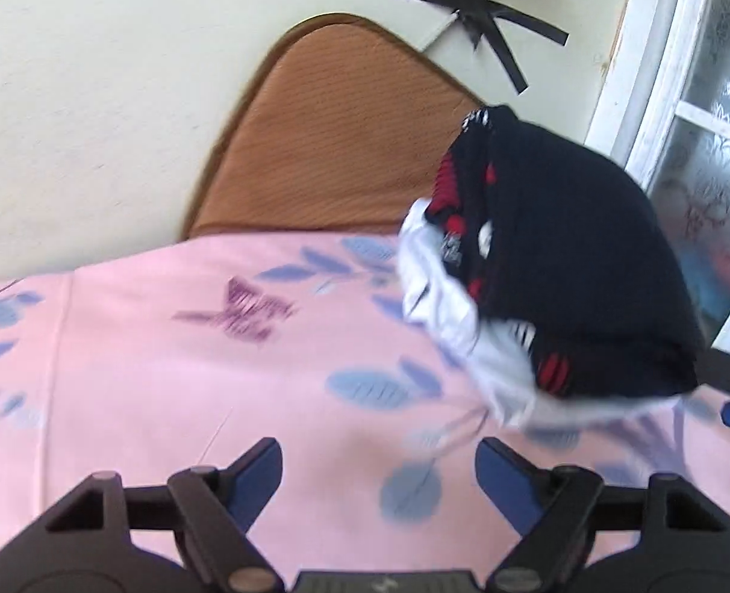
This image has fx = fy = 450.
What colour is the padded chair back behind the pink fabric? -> The padded chair back is brown.
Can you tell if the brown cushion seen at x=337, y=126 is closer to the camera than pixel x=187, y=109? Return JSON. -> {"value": false}
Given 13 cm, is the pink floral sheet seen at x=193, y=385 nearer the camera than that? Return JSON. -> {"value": false}
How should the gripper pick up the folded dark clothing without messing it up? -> Support the stack from underneath and lift it slowly so that the folds stay in place.
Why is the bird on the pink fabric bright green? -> It's purple, not green.
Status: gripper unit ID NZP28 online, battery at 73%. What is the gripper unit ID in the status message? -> The gripper unit ID is NZP28.
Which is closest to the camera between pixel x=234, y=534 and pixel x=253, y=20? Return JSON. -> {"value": "pixel x=234, y=534"}
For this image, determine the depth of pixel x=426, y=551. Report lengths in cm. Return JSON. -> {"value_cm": 15.9}
